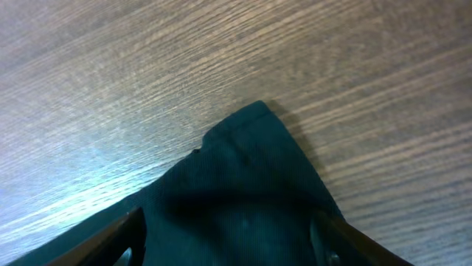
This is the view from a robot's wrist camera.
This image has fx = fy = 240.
Question: Estimate the distance between the camera and the dark fabric seen at (226, 203). (in m) Tell me briefly.
Answer: That's 0.115 metres.

Question: How far is the dark fabric seen at (226, 203) displaced sideways from the gripper fingers in m? Tell me briefly.
Answer: From here, 0.003 metres to the left.

